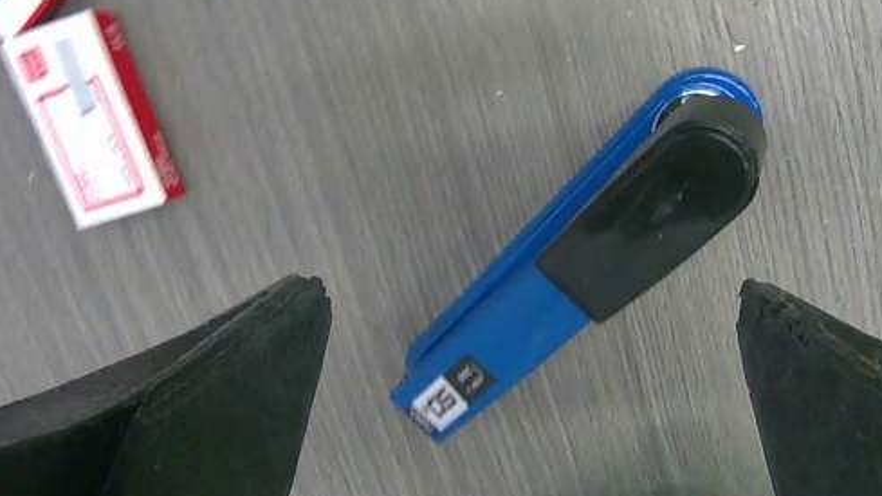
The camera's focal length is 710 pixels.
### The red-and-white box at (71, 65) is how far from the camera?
Maybe 9.4 inches.

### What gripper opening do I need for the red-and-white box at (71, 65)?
1.6 inches or so.

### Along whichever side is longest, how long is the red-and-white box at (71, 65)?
Roughly 2.7 inches at its longest.

